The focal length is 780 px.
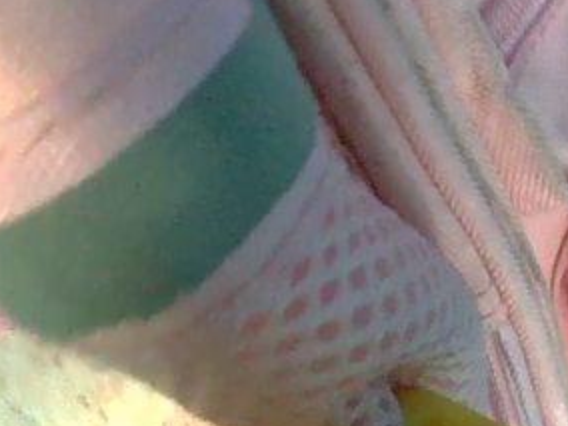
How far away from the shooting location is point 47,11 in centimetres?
6.2

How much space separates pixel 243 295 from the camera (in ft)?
0.226

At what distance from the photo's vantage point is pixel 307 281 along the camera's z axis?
70 millimetres

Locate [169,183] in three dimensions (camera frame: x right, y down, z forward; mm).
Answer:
(-9, -3, 67)

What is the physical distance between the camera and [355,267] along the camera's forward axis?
0.072m

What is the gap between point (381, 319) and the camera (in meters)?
0.072

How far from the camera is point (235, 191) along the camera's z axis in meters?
0.069

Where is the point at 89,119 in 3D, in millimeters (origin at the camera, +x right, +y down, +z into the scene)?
(-15, -8, 64)

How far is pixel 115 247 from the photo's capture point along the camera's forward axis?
0.067 meters

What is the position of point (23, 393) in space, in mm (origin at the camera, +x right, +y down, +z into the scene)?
(-52, 36, 166)

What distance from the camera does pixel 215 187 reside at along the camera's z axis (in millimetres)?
68

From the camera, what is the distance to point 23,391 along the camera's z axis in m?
0.166
